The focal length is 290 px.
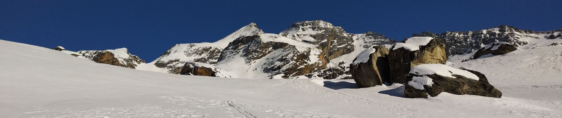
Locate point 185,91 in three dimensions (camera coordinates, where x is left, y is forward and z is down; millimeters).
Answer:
(5746, 17344, 1927)

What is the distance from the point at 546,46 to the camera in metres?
37.3

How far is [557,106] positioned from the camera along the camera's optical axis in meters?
14.7

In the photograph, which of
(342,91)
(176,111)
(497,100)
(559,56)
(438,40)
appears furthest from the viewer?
(559,56)

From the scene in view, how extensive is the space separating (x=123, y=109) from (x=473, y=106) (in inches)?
645

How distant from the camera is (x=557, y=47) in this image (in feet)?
112

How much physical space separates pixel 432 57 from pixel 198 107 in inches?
838

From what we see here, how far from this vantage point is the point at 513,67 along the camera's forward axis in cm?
2964

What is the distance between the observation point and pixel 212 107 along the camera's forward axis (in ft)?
37.1

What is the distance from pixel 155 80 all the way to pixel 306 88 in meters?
11.5

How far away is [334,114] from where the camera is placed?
12281 millimetres

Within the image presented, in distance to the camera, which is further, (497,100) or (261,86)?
(261,86)

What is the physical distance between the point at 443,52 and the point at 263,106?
20.4 metres

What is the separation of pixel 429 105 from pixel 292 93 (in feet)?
27.8

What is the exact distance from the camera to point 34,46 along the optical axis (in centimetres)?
3031

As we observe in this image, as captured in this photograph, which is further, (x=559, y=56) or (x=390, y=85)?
(x=559, y=56)

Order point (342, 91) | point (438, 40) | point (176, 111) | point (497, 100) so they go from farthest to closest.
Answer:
point (438, 40) → point (342, 91) → point (497, 100) → point (176, 111)

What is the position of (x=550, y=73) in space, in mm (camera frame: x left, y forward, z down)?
(-24676, 26406, 1339)

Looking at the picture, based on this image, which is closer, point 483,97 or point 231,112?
point 231,112

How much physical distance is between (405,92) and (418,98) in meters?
1.09

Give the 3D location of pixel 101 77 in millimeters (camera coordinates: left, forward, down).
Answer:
(11421, 18328, 1173)

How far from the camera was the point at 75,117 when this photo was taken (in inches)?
312

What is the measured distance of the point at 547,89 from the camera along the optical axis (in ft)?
68.2
